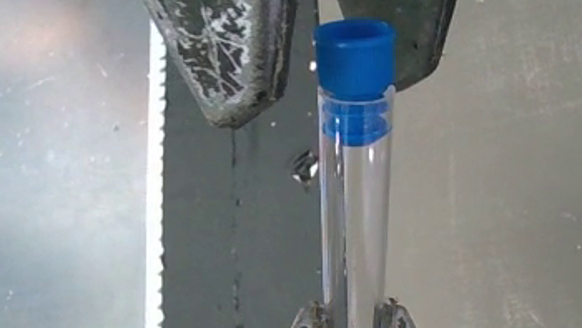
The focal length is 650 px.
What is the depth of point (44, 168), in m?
0.464
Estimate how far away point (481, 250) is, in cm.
33.8
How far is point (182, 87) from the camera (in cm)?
43.3
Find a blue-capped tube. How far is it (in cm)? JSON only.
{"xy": [355, 47], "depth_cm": 10.0}
